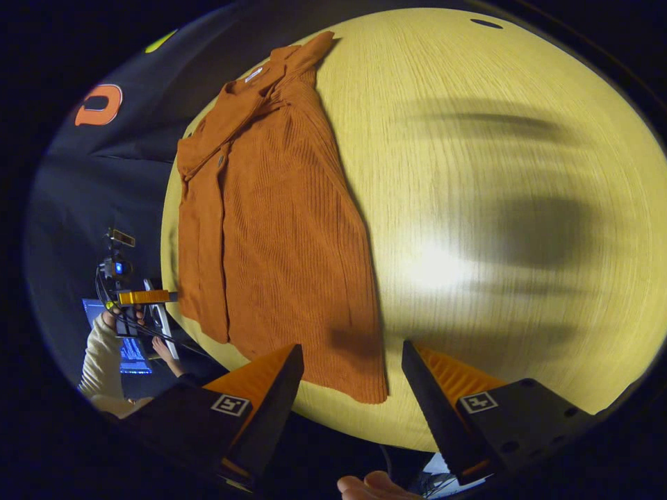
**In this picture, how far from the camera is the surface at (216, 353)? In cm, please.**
Approx. 32.7 centimeters.

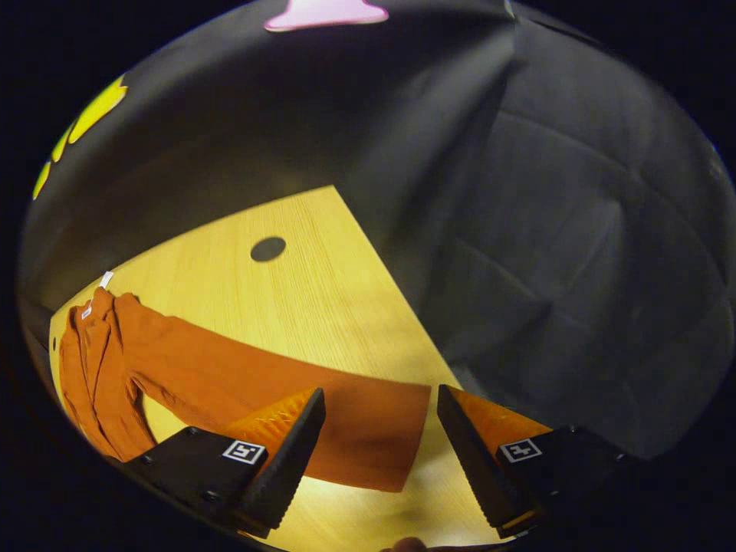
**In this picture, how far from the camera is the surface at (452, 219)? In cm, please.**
Approx. 56.4 centimeters.

